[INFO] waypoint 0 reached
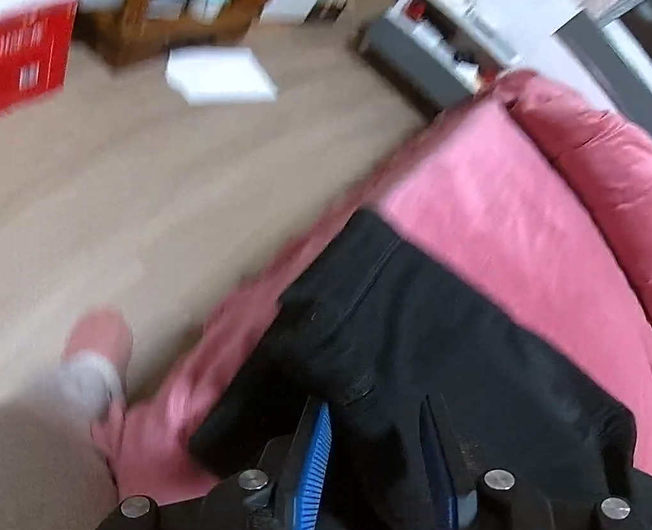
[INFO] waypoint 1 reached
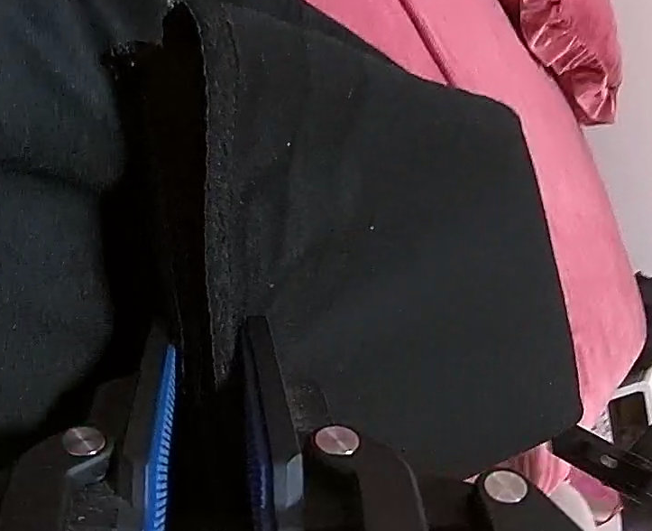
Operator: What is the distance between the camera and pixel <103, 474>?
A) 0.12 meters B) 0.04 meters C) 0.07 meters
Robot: C
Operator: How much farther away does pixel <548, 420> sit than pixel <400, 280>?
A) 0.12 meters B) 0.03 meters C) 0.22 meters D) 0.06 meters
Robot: D
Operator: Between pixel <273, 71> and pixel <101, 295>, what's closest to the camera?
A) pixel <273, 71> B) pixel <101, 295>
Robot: B
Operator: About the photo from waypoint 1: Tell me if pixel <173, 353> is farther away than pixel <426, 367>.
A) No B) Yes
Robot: A
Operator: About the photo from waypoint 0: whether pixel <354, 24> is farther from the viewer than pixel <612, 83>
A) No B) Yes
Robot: B
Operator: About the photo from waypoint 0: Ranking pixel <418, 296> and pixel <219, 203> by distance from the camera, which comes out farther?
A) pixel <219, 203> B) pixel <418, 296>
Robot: A
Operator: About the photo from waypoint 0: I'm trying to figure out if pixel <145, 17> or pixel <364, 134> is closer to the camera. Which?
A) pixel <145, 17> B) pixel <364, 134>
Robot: A
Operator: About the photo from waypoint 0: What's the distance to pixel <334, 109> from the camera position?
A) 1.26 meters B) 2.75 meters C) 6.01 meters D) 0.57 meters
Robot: A
